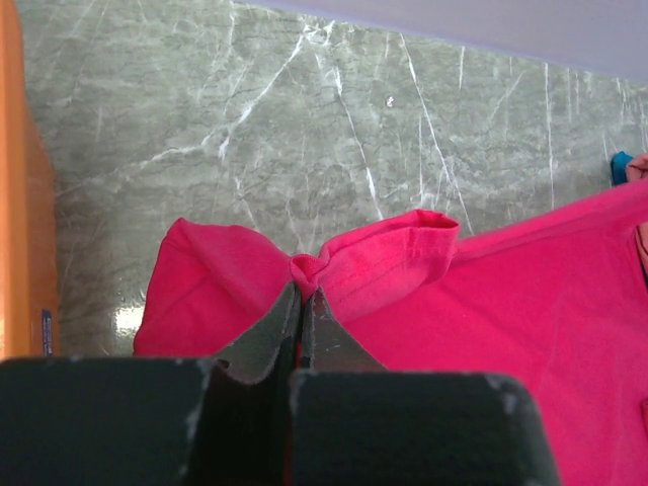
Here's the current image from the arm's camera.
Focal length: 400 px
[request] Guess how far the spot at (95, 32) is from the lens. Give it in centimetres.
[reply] 31.8
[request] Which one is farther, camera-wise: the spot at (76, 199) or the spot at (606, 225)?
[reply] spot at (606, 225)
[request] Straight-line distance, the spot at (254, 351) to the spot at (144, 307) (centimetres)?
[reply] 23.8
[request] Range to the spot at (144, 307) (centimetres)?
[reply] 29.0
